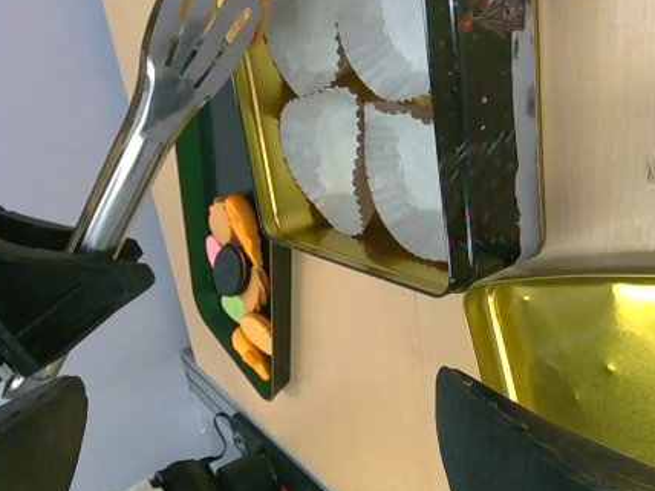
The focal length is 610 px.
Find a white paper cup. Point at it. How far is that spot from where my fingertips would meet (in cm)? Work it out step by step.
Where the fingertips would meet: at (258, 384), depth ≈ 14.9 cm
White paper cup: at (319, 124), depth ≈ 36.4 cm
Forward = object depth - fingertip depth = 36.4 - 14.9 = 21.5 cm
Right of the fingertips ≈ 2.9 cm
Down from the fingertips ≈ -12.8 cm
Straight-line distance = √(forward² + right² + down²) = √(21.5² + 2.9² + (-12.8)²) = 25.2 cm
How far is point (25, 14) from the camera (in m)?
0.697
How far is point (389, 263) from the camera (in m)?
0.303
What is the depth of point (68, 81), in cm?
74.0
